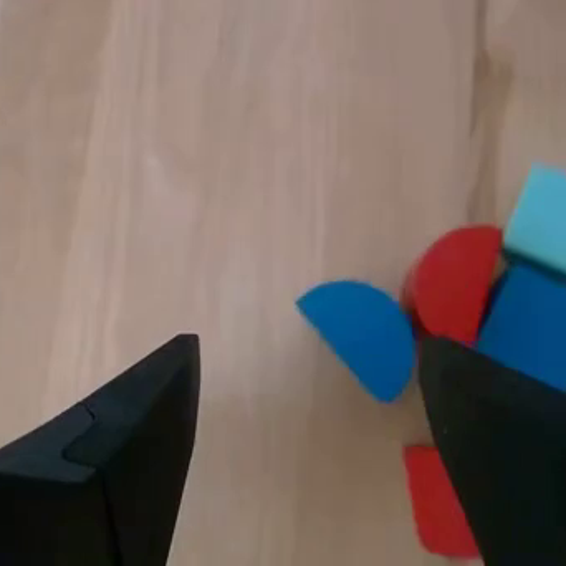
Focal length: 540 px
[request] Still short of the blue half-round block at x=354, y=315 after the jaws advance 2 cm straight ahead? Return a boolean.
[reply] True
[request] Relative to the gripper, where exactly is the red half-round block at x=449, y=277: left/right, above/below, ahead/behind?
[reply] I'd say 4 cm to the right, 0 cm up and 4 cm forward.
[request] left or right of the jaws: the blue half-round block at x=354, y=315
[reply] Right, that's it.
